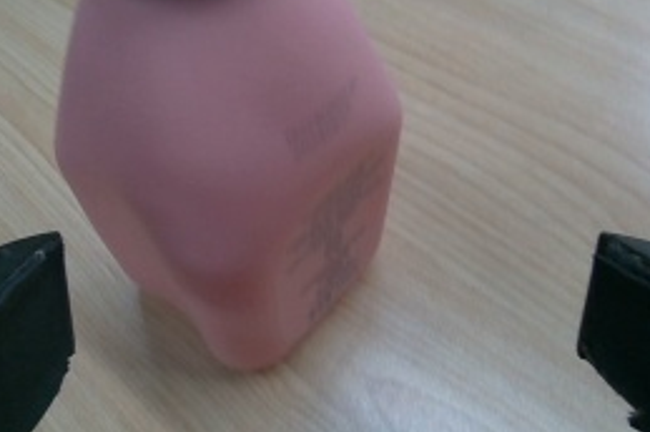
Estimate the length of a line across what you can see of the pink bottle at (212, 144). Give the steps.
True size ≈ 7.4 cm
Edges: (56, 144), (395, 144)
Apparent size = 395 - 56 = 339 px
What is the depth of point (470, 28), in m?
0.248
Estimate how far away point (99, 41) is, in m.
0.096
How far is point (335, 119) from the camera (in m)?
0.107
